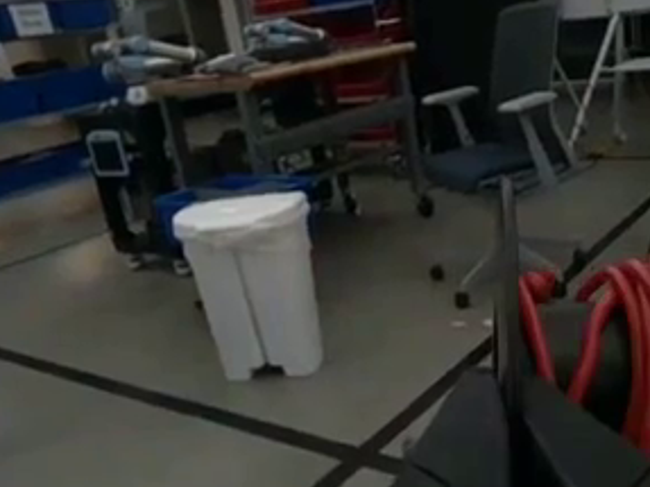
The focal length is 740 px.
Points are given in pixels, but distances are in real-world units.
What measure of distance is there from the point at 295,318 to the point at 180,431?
20.66 inches

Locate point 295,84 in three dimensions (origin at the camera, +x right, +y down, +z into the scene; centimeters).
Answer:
(-13.6, -82.5, 396.5)

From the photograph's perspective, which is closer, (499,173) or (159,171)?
(499,173)

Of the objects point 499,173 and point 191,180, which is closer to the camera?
point 499,173

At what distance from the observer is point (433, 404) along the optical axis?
2.25 meters

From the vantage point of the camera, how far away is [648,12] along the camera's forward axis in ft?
14.61

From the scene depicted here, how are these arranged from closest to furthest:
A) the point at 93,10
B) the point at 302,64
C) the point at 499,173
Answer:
the point at 499,173, the point at 302,64, the point at 93,10

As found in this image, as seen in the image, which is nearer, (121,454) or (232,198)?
(121,454)

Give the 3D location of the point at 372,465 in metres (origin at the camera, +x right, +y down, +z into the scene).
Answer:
(0.133, 0.614, 2.004)

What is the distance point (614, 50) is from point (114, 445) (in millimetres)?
4006

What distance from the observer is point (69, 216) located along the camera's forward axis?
5.53 metres

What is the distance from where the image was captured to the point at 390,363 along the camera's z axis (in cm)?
258.2

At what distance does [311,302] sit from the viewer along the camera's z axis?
8.605 ft

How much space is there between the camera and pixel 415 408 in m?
2.25

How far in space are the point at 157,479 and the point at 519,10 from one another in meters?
2.25

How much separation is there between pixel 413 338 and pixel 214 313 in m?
0.72

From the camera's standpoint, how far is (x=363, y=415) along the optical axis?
2277mm

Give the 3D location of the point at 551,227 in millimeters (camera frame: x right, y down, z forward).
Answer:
(1116, -80, 3501)

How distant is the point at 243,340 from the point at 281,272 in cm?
31.9

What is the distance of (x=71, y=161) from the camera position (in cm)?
553.3

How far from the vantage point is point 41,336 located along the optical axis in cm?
352.7

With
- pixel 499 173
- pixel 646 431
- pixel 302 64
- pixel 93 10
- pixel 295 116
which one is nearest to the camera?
pixel 646 431

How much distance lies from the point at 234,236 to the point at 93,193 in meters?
3.42
